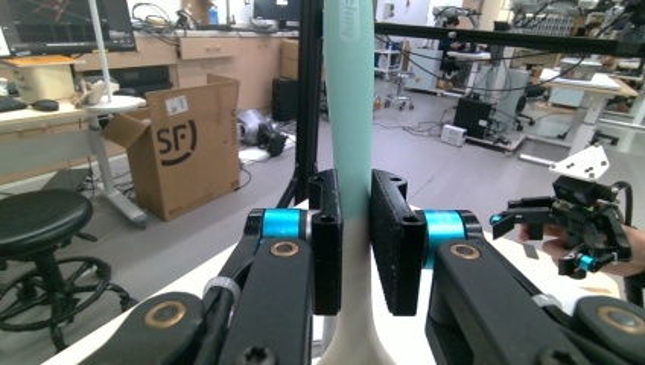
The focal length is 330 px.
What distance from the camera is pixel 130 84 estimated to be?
2328 mm

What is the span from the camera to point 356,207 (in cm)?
9.3

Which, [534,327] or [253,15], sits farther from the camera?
[253,15]

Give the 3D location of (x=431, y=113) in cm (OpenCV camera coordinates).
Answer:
(137.4, -88.0, 417.7)

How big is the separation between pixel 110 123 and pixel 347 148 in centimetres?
182.0

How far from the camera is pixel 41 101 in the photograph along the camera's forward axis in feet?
4.087

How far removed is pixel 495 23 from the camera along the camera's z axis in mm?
3731

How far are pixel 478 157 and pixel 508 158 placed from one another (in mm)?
286

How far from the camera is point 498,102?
321.3cm

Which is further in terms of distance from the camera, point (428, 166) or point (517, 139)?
point (517, 139)

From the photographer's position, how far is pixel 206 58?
2.735 m

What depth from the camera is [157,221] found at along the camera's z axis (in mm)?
1710

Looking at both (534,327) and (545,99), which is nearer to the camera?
(534,327)

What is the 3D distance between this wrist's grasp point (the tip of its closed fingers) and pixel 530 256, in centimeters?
65.6

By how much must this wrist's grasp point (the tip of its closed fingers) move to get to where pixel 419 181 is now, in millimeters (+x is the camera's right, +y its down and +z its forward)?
(682, -14, 2258)

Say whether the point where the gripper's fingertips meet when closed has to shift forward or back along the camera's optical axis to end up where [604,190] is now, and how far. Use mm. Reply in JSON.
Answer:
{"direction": "forward", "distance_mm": 273}

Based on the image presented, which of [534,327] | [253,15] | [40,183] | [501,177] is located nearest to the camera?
[534,327]

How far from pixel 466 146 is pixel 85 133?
2.967 meters

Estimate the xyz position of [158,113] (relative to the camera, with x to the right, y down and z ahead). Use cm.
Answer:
(-74.2, -31.5, 148.9)

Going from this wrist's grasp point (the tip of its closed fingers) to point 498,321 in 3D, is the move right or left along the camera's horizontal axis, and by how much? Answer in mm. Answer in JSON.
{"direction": "right", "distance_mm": 17}

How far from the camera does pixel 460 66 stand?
4.846 m

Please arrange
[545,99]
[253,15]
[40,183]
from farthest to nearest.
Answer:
[545,99], [253,15], [40,183]

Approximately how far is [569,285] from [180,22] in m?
2.966

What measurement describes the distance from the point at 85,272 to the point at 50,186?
0.965 m

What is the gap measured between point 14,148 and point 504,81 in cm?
382.5

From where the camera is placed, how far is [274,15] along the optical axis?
329.9 cm

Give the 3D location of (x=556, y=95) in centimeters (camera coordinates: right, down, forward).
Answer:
(292.1, -109.9, 410.1)
